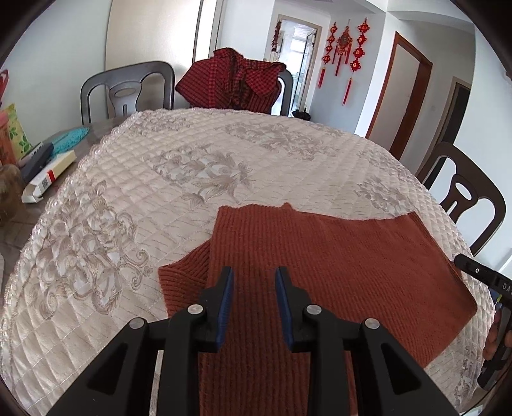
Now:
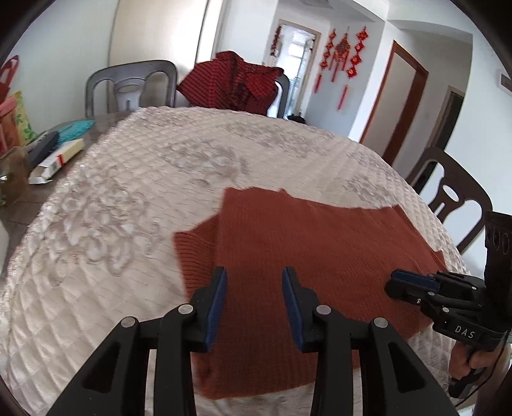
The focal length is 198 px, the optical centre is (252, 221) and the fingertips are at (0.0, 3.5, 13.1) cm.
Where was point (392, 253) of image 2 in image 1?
[408, 271]
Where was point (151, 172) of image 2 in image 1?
[140, 188]
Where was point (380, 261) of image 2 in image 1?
[394, 282]
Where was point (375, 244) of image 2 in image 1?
[392, 263]
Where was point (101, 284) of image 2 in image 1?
[89, 322]
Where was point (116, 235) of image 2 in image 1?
[102, 265]
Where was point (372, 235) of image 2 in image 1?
[388, 252]
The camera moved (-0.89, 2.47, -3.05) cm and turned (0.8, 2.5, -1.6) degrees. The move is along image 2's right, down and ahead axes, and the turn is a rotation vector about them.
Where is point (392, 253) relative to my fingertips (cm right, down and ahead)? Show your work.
In image 1: (408, 271)
Lens distortion: too large to triangulate
Depth by eye ~ 19.4 cm
Right of the camera ~ 17.0 cm
Down from the camera ~ 3.9 cm
Offset = (right, down, depth) - fingertips = (17.0, 3.9, 19.4) - (0.0, 3.5, 13.1) = (17.0, 0.4, 6.3) cm
Is that point where the fingertips would close? no
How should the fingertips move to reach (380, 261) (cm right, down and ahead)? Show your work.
In image 1: (394, 282)
Lens distortion: too large to triangulate
Depth by eye ~ 17.8 cm
Right of the camera ~ 13.8 cm
Down from the camera ~ 4.3 cm
Offset = (right, down, depth) - fingertips = (13.8, 4.3, 17.8) - (0.0, 3.5, 13.1) = (13.8, 0.8, 4.7) cm
Is that point where the fingertips would close? no
